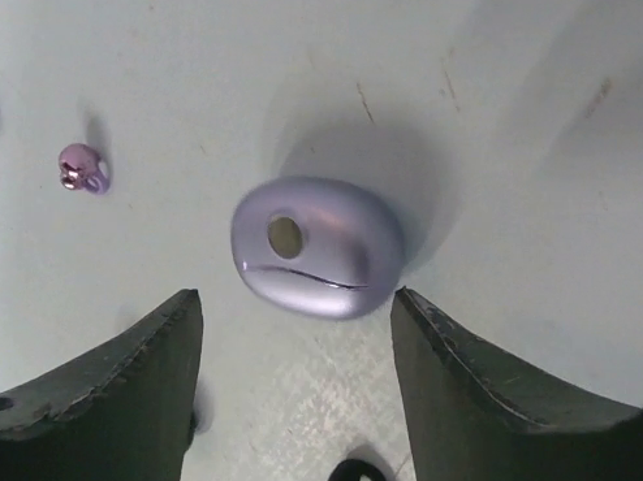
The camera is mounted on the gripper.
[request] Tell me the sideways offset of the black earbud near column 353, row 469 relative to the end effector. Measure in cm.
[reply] For the black earbud near column 353, row 469: 2.3 centimeters to the right.
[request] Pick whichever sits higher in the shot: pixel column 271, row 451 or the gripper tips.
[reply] The gripper tips are higher in the shot.
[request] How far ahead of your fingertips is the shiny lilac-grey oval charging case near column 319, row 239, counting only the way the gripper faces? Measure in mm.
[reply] Something like 27 millimeters.
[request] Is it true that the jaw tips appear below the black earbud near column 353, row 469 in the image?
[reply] No.
